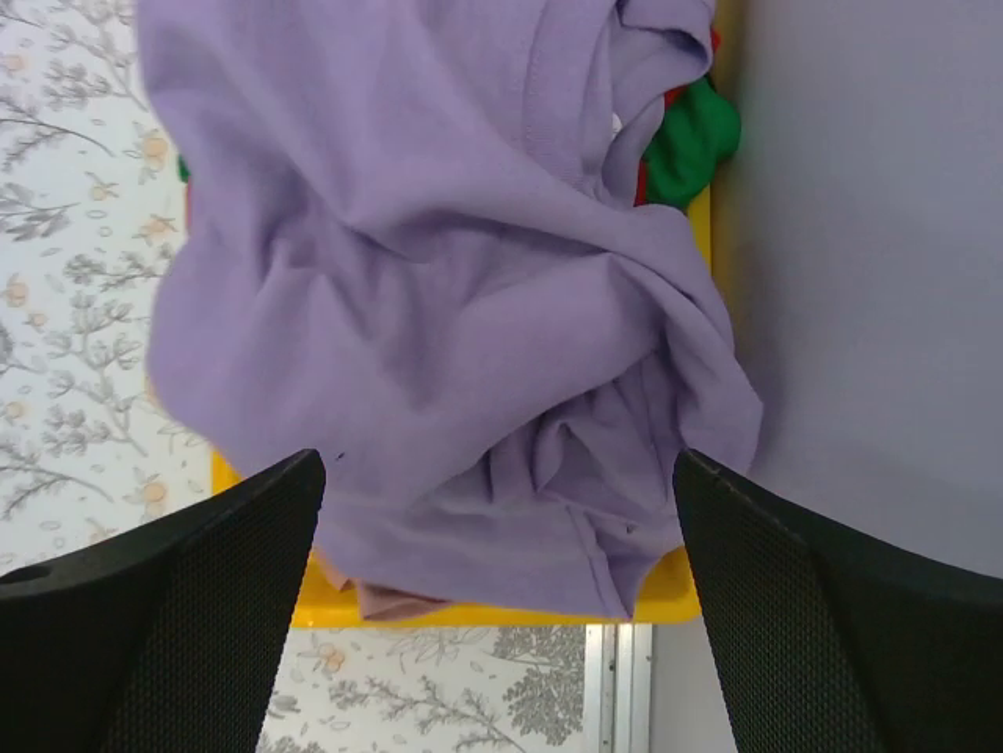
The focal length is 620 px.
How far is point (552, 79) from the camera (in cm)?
20.4
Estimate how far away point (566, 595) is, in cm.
28.4
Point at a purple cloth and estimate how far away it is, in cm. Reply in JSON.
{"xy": [419, 289], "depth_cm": 21.1}
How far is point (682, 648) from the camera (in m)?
0.342
